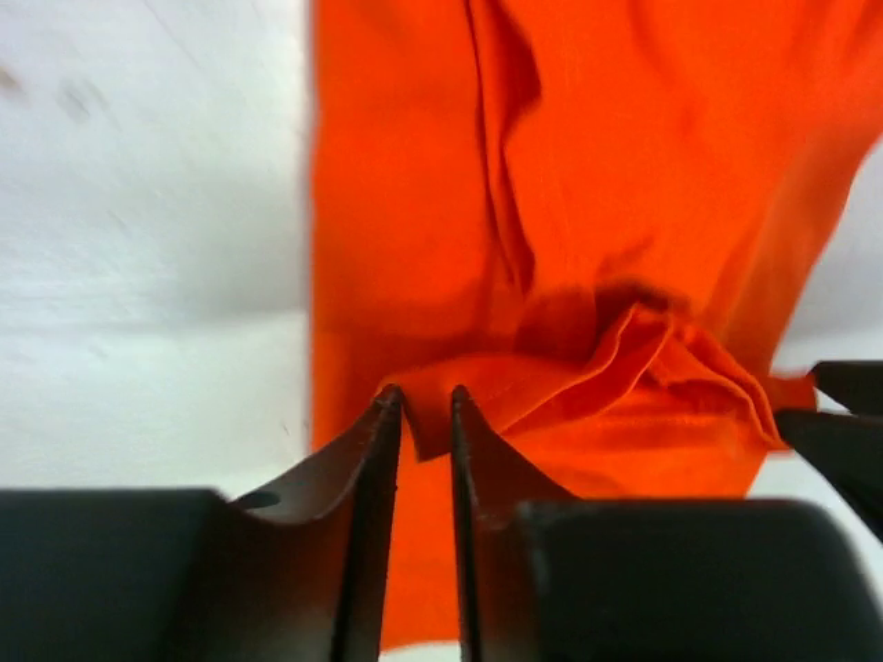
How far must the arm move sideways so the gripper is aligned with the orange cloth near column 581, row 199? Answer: 5.3 cm right.
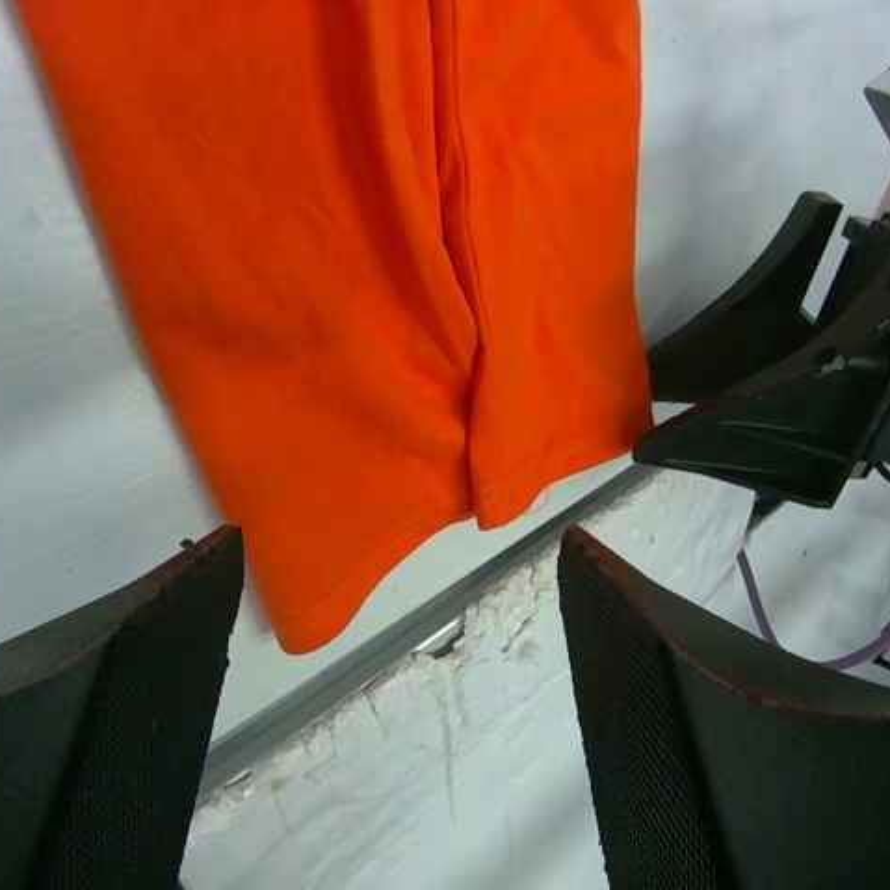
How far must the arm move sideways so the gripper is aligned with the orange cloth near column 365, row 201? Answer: 1.1 cm left.
